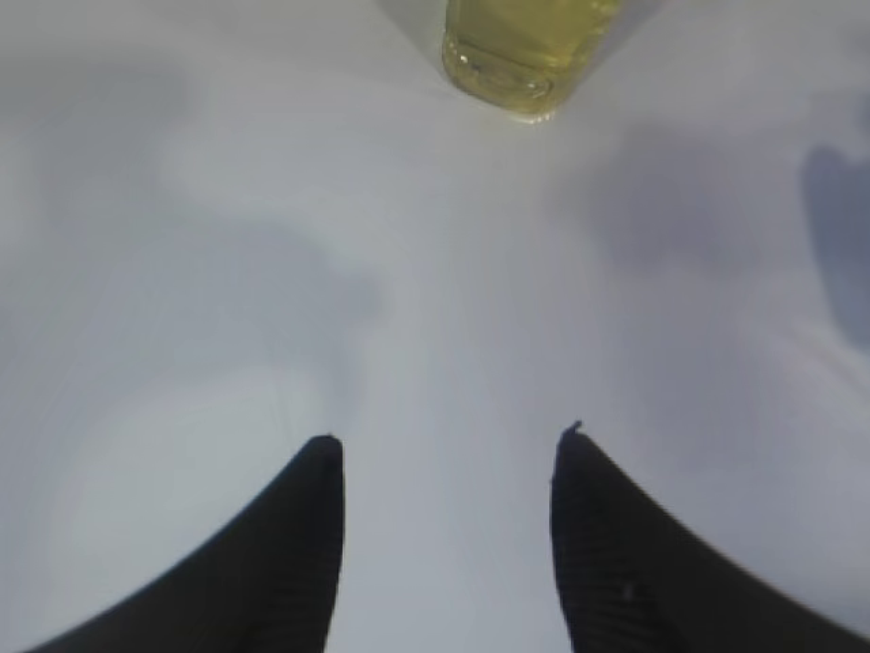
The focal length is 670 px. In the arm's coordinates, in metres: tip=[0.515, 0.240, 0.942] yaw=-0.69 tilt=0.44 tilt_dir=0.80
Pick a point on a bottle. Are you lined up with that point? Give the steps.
Bottle: at (514, 53)
Going straight down, the gripper lands at: (425, 404)
Gap right in the picture: about 0.034 m
Gap up in the picture: about 0.145 m
Picture right, in the arm's axes = (cos(yaw), sin(yaw)) = (cos(-0.69), sin(-0.69)) = (0.771, -0.637)
Picture up, in the arm's axes = (-sin(yaw), cos(yaw)) = (0.637, 0.771)
Move = gap right * picture right + gap up * picture up = 0.034 * (0.771, -0.637) + 0.145 * (0.637, 0.771) = (0.119, 0.090) m
Target = tip + move = (0.515, 0.240) + (0.119, 0.090) = (0.634, 0.330) m
Length of the move = sqrt(0.119^2 + 0.090^2) = 0.149 m
Lined up (within 0.02 m)? 0.149 >= 0.02, so no
